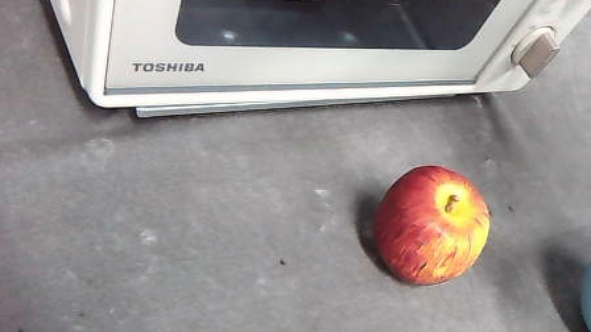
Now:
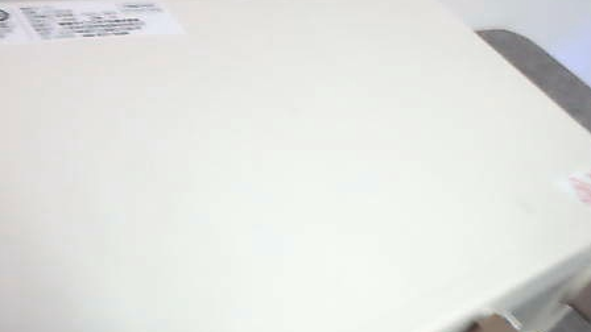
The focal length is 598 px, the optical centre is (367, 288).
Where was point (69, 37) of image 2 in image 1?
out of view
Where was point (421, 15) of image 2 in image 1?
out of view
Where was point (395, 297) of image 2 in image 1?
out of view
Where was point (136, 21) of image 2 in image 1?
out of view
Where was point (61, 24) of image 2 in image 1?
out of view
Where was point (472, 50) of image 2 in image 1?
out of view
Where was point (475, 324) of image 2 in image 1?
out of view
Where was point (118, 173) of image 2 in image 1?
out of view
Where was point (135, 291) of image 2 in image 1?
out of view
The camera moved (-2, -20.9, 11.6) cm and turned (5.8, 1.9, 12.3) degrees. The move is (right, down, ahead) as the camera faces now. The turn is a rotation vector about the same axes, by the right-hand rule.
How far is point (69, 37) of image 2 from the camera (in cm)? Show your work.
Same point in image 1: out of view, so can't triangulate
Depth by eye ≈ 23.8 cm
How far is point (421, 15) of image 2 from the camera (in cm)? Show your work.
Same point in image 1: out of view, so can't triangulate
Depth by eye ≈ 35.4 cm
